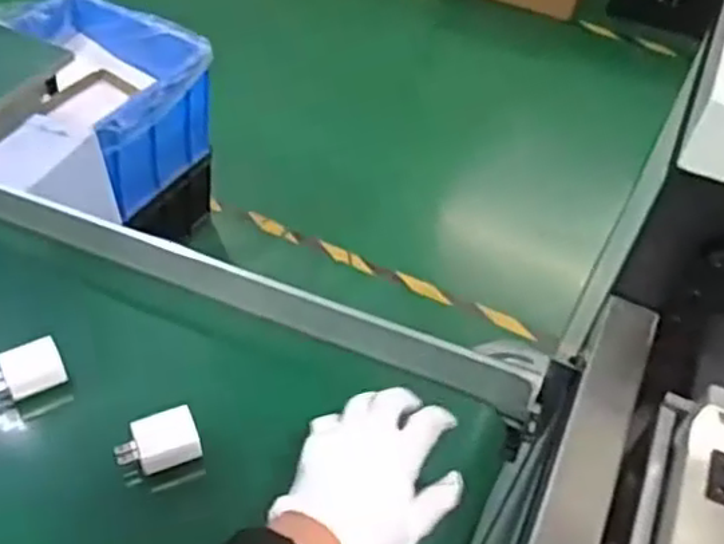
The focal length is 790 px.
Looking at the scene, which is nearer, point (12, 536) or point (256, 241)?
point (12, 536)

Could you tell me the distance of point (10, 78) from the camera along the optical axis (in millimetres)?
1369

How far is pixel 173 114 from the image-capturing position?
185.5 cm

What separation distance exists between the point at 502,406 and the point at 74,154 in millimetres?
583

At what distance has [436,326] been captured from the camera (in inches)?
79.47

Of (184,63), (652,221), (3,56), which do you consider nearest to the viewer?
(652,221)

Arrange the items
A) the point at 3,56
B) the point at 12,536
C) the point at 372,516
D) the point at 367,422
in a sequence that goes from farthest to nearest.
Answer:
1. the point at 3,56
2. the point at 12,536
3. the point at 367,422
4. the point at 372,516

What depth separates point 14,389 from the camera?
66.6 centimetres

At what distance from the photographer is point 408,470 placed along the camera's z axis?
0.500m

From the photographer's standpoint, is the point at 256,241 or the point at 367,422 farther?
the point at 256,241

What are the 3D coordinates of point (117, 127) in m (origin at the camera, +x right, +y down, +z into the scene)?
(-0.510, -0.300, 1.625)

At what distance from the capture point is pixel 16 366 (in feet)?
2.194

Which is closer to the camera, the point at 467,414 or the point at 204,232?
the point at 467,414

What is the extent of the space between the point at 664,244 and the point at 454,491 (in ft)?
0.904

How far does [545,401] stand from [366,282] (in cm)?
144.4

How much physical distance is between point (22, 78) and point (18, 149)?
1.643 feet

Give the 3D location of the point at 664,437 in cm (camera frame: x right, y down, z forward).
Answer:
(22.4, 12.2, 59.0)

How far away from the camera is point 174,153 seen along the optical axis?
1.942 meters

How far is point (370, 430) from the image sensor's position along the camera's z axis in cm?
52.3

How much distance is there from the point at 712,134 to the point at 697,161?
22 mm

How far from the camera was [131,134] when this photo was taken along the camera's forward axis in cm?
171.8

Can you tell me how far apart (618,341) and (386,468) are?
246mm

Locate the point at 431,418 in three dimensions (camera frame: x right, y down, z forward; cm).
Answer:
(4.7, 9.9, 53.2)
